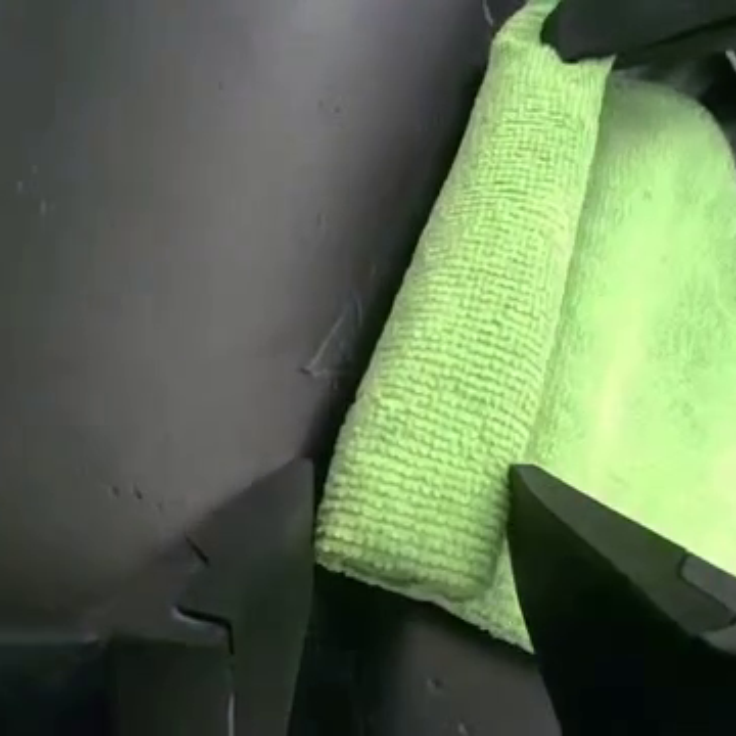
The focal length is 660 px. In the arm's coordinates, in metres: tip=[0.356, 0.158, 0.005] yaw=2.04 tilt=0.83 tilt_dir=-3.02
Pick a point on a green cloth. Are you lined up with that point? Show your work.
Green cloth: at (632, 344)
Spot straight below the gripper: (418, 483)
Offset right in the image ≈ 0.060 m
Offset up in the image ≈ 0.040 m
Image right, in the arm's axes = (cos(yaw), sin(yaw)) = (cos(2.04), sin(2.04)) = (-0.452, 0.892)
Image up, in the arm's axes = (-sin(yaw), cos(yaw)) = (-0.892, -0.452)
Move = offset right · image right + offset up · image up = 0.060 · (-0.452, 0.892) + 0.040 · (-0.892, -0.452) = (-0.063, 0.035) m
Target = tip + move = (0.356, 0.158) + (-0.063, 0.035) = (0.293, 0.193) m
Length of the move = √((-0.063)² + 0.035²) = 0.072 m
Lined up (within 0.02 m)? 0.072 ≥ 0.02, so no
